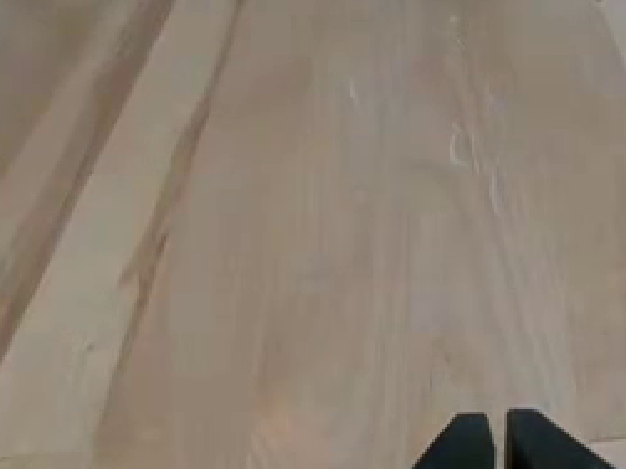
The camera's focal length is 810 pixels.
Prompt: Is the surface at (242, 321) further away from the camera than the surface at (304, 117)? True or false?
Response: false

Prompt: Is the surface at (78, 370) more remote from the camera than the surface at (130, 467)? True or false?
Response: true

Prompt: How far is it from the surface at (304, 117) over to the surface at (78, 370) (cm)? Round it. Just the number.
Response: 15

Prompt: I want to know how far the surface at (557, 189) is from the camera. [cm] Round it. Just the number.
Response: 28

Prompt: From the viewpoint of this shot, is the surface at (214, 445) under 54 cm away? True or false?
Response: true

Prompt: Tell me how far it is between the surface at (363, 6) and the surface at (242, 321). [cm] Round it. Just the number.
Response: 24

